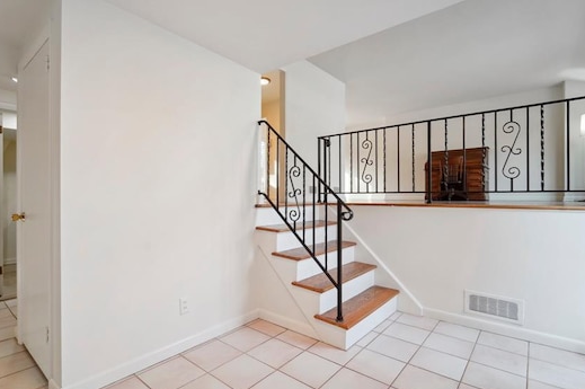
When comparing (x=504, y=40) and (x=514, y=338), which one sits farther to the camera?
(x=504, y=40)

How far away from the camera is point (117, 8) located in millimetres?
1910

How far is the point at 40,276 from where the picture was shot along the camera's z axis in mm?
1936

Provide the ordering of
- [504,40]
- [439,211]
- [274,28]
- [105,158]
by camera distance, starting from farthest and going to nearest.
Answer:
1. [504,40]
2. [439,211]
3. [274,28]
4. [105,158]

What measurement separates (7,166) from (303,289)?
210 inches

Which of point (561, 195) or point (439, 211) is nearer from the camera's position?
point (439, 211)

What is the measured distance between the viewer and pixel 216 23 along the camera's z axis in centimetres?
210

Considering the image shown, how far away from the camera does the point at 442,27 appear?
3.25m

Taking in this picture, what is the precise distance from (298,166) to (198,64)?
6.22 ft

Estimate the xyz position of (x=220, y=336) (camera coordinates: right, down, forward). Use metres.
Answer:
(-0.62, 1.21, 2.49)

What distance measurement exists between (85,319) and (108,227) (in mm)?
566

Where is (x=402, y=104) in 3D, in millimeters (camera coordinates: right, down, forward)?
(2298, -1887, 6221)

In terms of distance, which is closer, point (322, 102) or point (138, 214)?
point (138, 214)

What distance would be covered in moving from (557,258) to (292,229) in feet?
6.83

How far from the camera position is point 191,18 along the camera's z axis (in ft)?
6.72

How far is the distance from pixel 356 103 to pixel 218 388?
5.56 metres

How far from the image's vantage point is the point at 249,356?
7.09ft

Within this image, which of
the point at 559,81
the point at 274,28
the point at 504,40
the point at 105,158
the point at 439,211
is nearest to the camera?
the point at 105,158

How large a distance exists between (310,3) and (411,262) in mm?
2419

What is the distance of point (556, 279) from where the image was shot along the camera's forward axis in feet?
7.59

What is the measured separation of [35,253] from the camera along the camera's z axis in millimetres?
2021

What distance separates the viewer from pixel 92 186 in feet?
5.86

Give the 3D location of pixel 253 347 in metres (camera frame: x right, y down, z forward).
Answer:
(-0.32, 1.20, 2.30)
